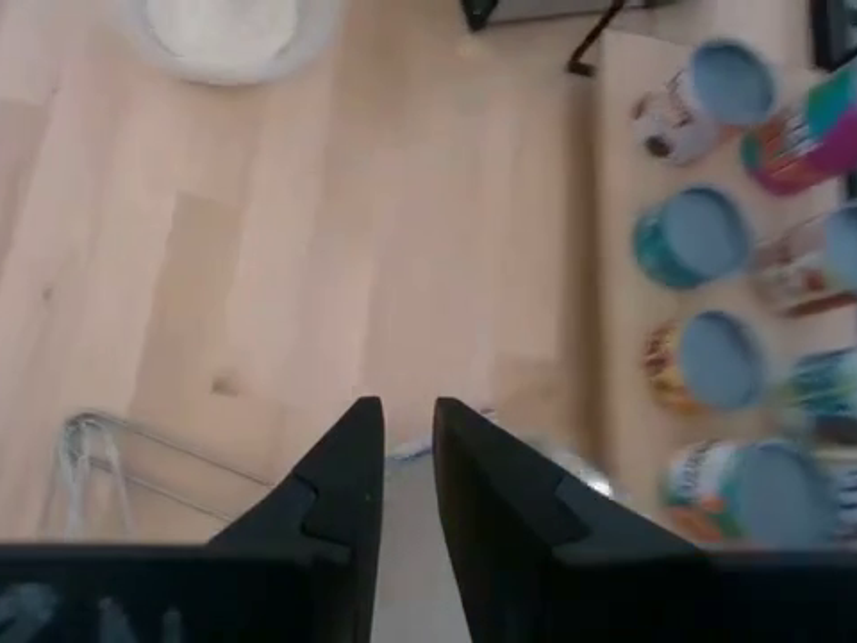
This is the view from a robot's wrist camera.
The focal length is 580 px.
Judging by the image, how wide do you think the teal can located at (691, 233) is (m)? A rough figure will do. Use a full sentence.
The breadth of the teal can located at (691, 233) is about 0.07 m.
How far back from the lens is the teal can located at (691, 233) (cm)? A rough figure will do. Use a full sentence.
In this image, the depth of the teal can located at (691, 233) is roughly 38 cm.
